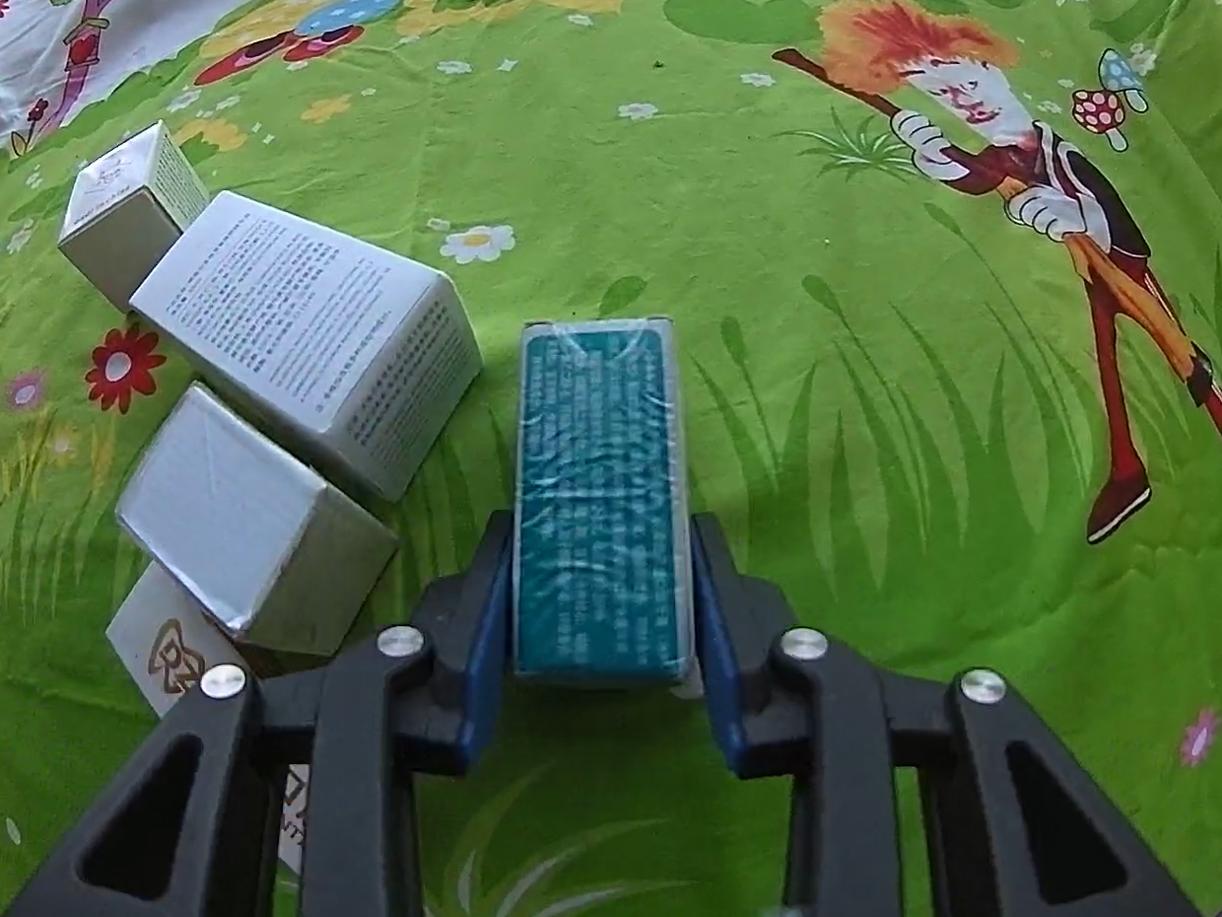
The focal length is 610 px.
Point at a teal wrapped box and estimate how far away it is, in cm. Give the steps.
Position in the image: (599, 448)
Opposite edges: (515, 501), (687, 501)
Apparent span = 687 − 515 = 172 px
True span ≈ 3.0 cm
Distance from the camera = focal length × true span / apparent span = 610 × 3.0 / 172 = 10.6 cm
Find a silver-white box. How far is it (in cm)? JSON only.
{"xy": [242, 517], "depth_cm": 9.0}
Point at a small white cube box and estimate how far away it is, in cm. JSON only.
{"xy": [129, 206], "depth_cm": 13.2}
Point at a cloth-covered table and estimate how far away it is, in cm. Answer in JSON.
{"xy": [794, 231], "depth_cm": 16.7}
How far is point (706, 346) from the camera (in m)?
0.15
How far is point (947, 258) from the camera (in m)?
0.16
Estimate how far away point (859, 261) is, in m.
0.16
